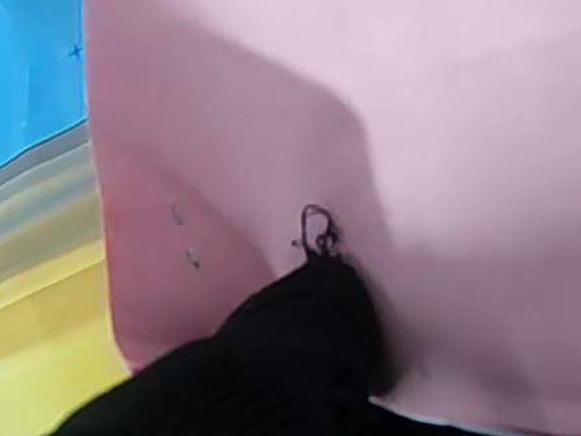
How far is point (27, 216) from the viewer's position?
1.909ft

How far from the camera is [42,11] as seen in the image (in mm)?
678

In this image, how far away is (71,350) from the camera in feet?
1.692

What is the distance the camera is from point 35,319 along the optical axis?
53.8 cm

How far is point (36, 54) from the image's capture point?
0.656 meters

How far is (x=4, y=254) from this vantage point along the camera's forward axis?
57.5cm
